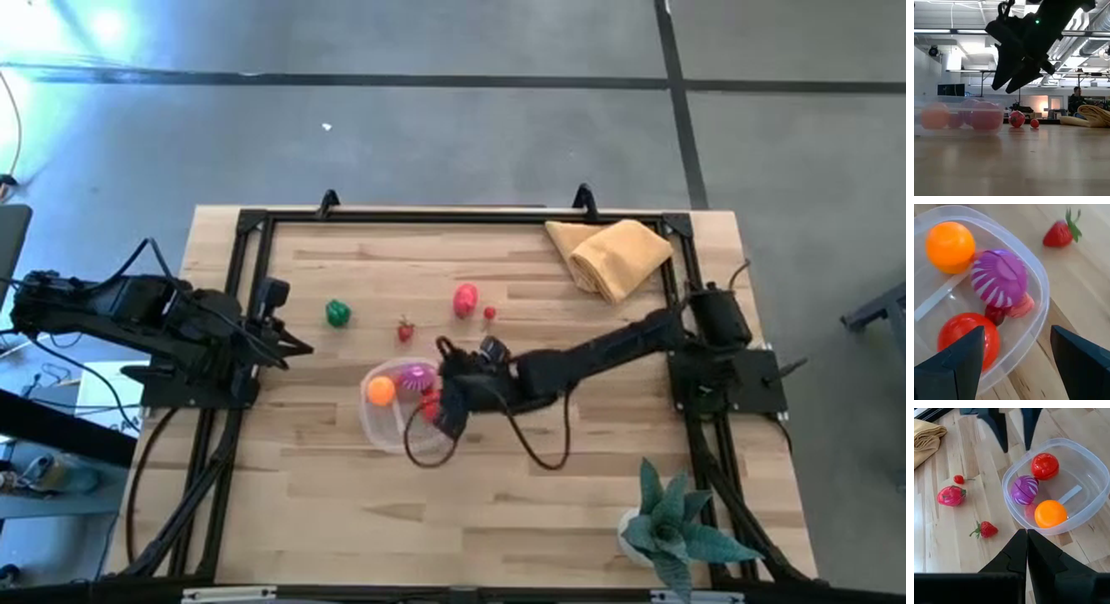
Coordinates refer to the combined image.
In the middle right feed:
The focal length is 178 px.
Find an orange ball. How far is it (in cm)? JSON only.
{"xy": [950, 246], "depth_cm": 17.0}
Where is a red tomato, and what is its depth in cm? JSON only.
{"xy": [955, 327], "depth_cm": 14.4}
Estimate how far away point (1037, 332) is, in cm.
19.2
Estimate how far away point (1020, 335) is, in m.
0.191
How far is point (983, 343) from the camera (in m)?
0.099
